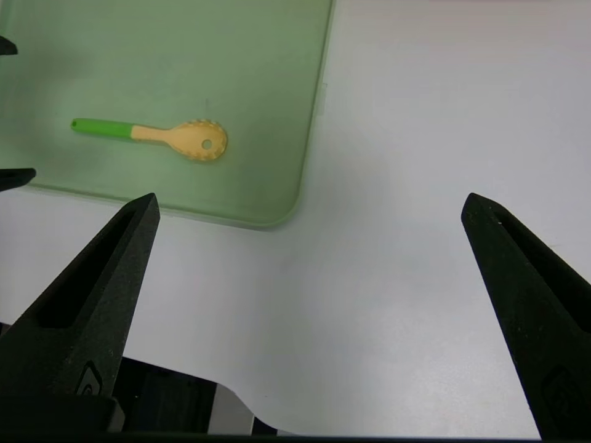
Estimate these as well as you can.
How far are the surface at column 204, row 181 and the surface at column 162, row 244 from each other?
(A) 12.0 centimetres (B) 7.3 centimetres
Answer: B
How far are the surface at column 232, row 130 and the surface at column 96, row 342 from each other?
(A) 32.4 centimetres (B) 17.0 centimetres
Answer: A
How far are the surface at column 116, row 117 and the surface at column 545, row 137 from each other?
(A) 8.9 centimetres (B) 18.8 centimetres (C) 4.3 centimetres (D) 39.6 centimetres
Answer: D
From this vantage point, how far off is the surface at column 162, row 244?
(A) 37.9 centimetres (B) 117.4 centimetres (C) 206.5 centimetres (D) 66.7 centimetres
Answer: A
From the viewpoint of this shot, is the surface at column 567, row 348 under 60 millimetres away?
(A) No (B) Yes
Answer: A
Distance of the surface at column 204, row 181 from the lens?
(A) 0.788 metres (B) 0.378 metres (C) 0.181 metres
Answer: B
